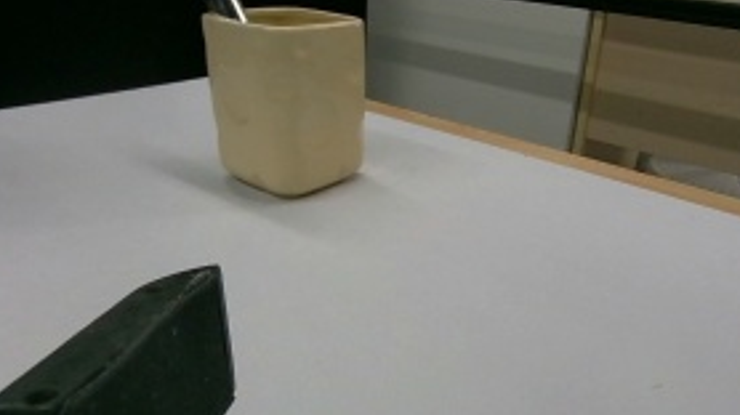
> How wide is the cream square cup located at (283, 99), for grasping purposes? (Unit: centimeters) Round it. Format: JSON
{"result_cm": 10}
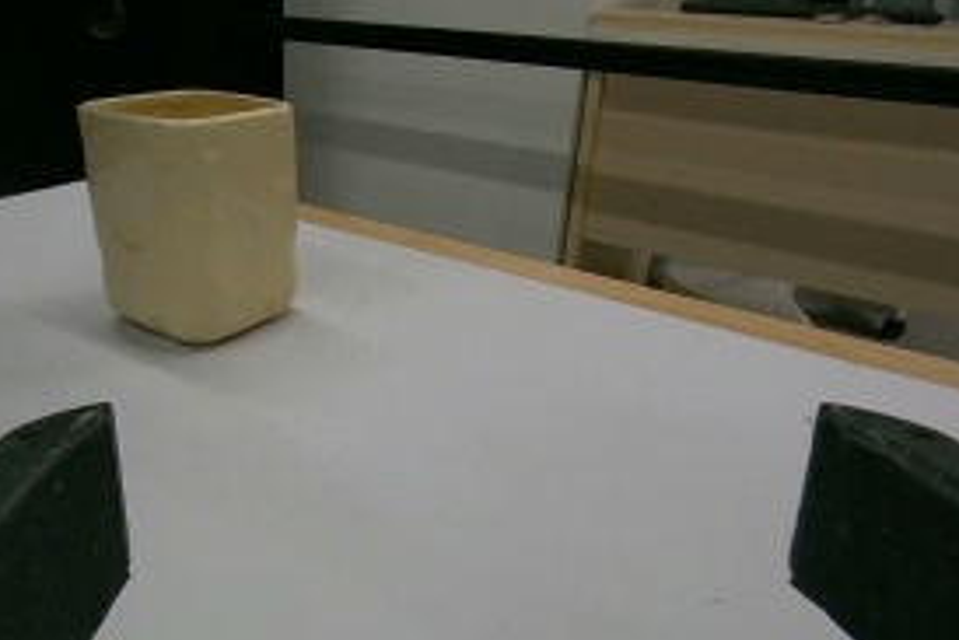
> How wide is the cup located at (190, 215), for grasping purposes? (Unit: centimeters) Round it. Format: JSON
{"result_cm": 10}
